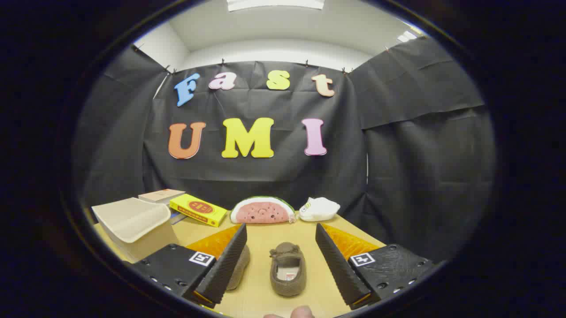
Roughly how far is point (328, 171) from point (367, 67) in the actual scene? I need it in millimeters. 1064 mm
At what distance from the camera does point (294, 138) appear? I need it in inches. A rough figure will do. 38 in
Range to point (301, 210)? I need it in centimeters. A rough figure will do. 67 cm
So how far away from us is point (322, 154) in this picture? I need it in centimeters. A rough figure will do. 98 cm
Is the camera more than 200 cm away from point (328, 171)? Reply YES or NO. NO
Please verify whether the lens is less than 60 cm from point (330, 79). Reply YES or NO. NO
